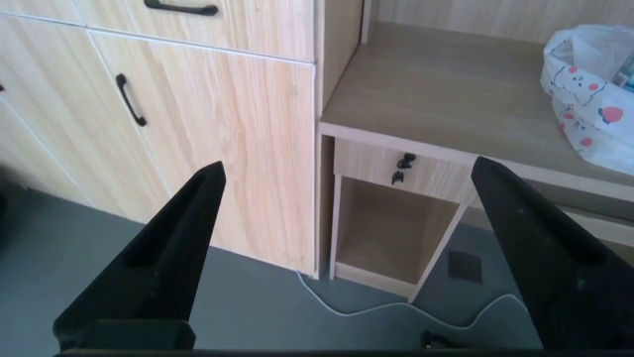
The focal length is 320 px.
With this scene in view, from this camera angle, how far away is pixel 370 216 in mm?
1048

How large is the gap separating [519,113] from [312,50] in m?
0.40

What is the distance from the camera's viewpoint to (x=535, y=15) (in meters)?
0.69

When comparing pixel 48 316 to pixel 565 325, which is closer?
pixel 565 325

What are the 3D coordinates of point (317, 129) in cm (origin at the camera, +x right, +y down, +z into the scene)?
(0.0, -9.8, 57.2)

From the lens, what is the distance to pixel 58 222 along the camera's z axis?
3.741 feet

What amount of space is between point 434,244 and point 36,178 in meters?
1.25

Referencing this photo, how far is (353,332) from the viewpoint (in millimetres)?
937

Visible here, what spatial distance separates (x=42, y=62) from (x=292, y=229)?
63.1 cm

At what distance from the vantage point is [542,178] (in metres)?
0.50

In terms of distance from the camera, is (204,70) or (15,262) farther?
(15,262)

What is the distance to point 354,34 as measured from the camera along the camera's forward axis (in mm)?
661

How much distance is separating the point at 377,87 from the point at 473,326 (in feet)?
2.51

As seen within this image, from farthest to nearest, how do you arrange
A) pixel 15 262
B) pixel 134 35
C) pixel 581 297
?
pixel 15 262
pixel 134 35
pixel 581 297

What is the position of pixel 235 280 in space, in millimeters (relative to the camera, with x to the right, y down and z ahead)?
(-260, 301, 1022)

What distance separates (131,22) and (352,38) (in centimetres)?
39.4

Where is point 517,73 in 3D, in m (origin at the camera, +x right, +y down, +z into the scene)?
(0.410, -0.228, 0.656)

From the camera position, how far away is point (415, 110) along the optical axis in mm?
579

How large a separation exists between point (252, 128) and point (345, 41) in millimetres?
237

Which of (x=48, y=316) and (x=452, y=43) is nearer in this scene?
(x=452, y=43)

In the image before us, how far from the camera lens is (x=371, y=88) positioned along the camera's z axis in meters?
0.62

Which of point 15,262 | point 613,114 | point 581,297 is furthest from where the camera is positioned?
point 15,262

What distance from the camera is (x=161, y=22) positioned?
0.49 meters
